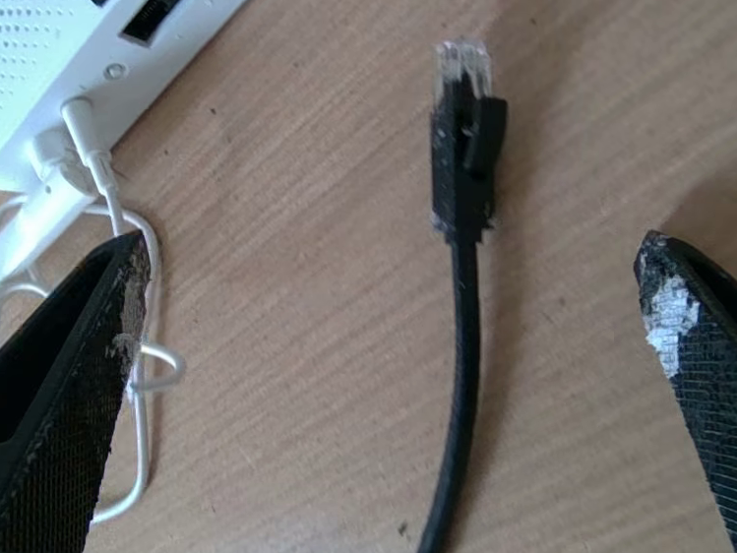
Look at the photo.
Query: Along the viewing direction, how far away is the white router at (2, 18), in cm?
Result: Roughly 17.9 cm.
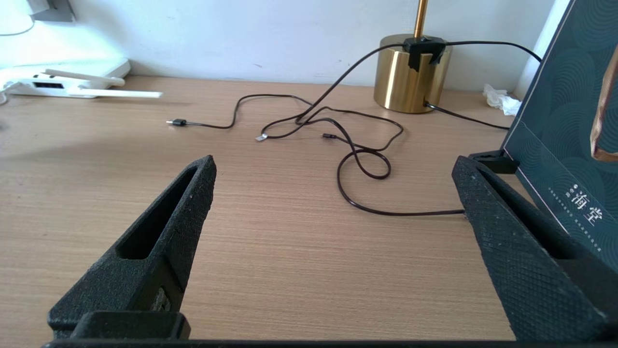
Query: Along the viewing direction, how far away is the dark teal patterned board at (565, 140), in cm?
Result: Roughly 33.7 cm.
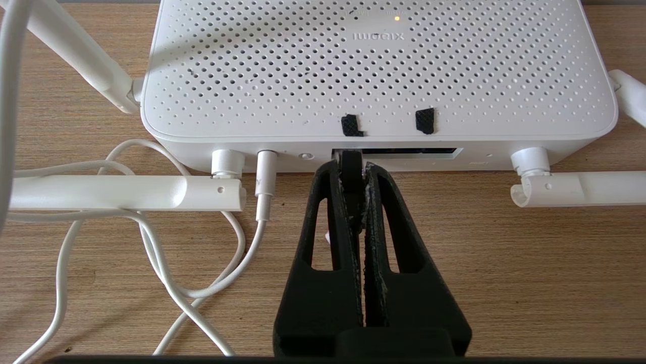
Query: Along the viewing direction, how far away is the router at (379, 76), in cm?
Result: Roughly 13.9 cm.
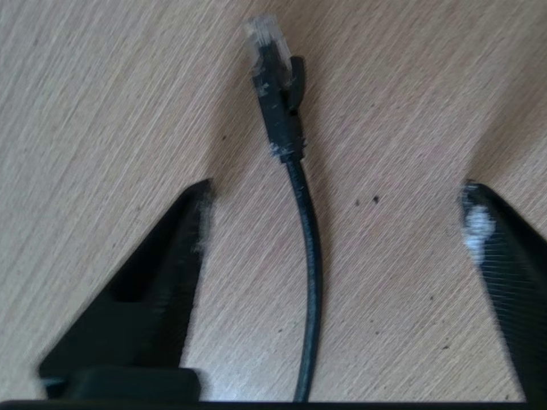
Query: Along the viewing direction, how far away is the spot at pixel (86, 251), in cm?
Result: Roughly 14.4 cm.
